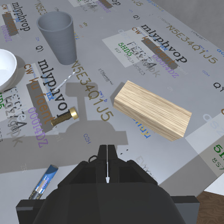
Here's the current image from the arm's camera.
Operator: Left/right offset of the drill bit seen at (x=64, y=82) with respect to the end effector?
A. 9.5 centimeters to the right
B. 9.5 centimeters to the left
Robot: B
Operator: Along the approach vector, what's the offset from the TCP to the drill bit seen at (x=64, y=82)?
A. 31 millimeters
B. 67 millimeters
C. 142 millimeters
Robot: C
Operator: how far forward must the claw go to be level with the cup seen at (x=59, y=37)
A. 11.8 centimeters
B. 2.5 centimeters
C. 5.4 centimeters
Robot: A
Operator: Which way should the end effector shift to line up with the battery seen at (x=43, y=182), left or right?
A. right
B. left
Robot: B
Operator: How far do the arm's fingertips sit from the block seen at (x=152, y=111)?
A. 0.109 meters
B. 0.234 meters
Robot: A
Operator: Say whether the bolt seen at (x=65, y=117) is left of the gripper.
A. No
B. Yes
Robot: B
